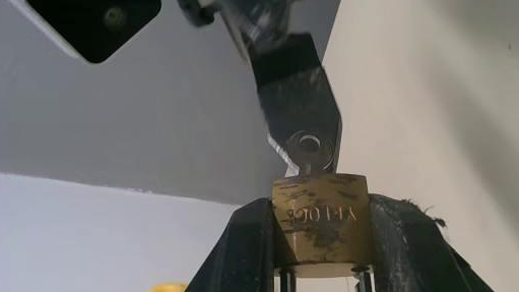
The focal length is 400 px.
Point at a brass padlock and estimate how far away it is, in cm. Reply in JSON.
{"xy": [321, 211], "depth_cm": 9.3}
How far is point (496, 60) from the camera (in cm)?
21.3
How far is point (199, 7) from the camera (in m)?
0.145
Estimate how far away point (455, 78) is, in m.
0.248
